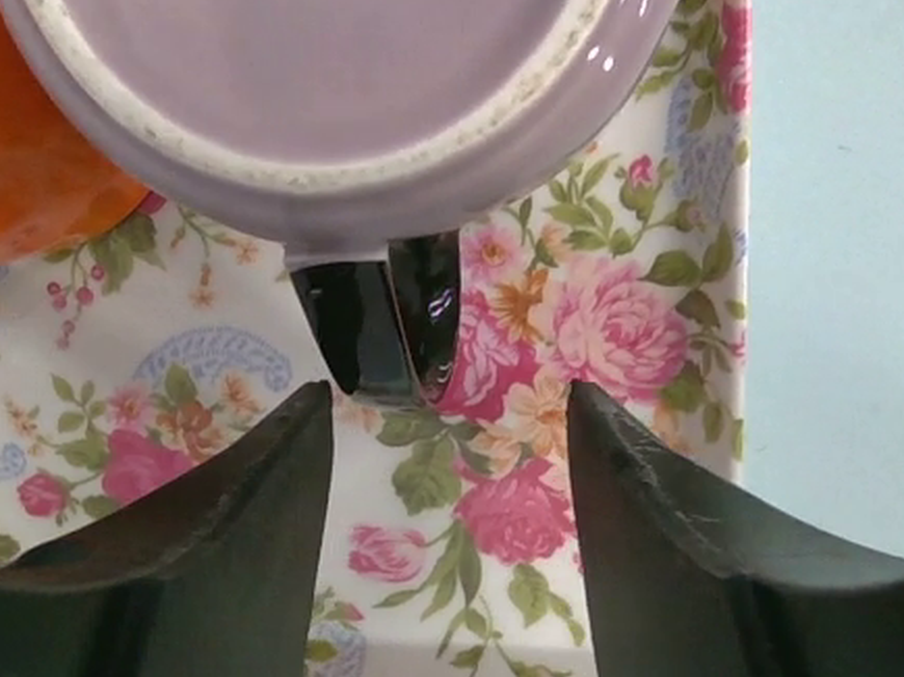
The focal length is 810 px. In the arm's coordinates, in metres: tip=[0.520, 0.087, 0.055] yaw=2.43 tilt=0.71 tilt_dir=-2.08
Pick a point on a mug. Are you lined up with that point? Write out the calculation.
Mug: pixel (339, 23)
Where the gripper would land, going straight down: (478, 356)
Gap right in the image ≈ 0.000 m
Gap up in the image ≈ 0.058 m
Image right, in the arm's axes = (cos(yaw), sin(yaw)) = (cos(2.43), sin(2.43)) = (-0.757, 0.653)
Image up, in the arm's axes = (-sin(yaw), cos(yaw)) = (-0.653, -0.757)
Move = gap right * image right + gap up * image up = 0.000 * (-0.757, 0.653) + 0.058 * (-0.653, -0.757) = (-0.038, -0.044) m
Goal = tip + move = (0.520, 0.087) + (-0.038, -0.044) = (0.482, 0.043) m
Distance to move = sqrt((-0.038)^2 + (-0.044)^2) = 0.058 m
Lined up (within 0.02 m)? 0.058 >= 0.02, so no
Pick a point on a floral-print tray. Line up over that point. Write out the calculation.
Floral-print tray: pixel (63, 381)
Where the gripper would land, going straight down: (478, 356)
Gap right in the image ≈ -0.103 m
Gap up in the image ≈ -0.009 m
Image right, in the arm's axes = (cos(yaw), sin(yaw)) = (cos(2.43), sin(2.43)) = (-0.757, 0.653)
Image up, in the arm's axes = (-sin(yaw), cos(yaw)) = (-0.653, -0.757)
Move = gap right * image right + gap up * image up = -0.103 * (-0.757, 0.653) + (-0.009) * (-0.653, -0.757) = (0.084, -0.060) m
Goal = tip + move = (0.520, 0.087) + (0.084, -0.060) = (0.604, 0.027) m
Distance to move = sqrt(0.084^2 + (-0.060)^2) = 0.103 m
Lined up already (within 0.02 m)? 0.103 >= 0.02, so no
